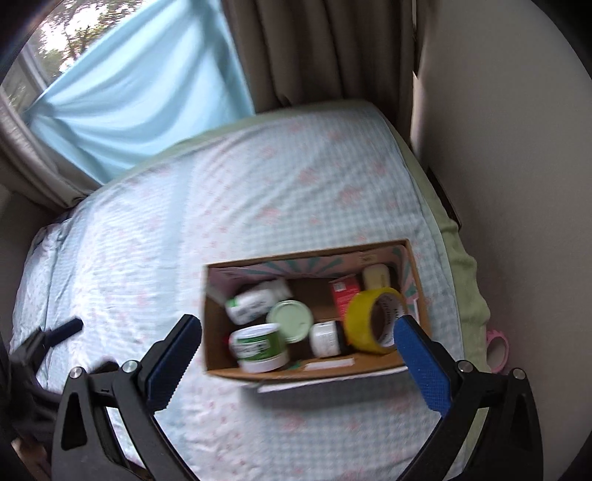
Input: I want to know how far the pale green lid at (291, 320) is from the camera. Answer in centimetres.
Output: 34.2 centimetres
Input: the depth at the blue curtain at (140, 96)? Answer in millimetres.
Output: 628 millimetres
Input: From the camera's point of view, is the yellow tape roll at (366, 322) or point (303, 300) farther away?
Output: point (303, 300)
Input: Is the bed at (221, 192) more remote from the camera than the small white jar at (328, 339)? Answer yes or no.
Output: yes
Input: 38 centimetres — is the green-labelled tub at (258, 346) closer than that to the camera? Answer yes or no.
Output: yes
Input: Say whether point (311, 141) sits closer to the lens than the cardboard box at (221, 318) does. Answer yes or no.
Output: no
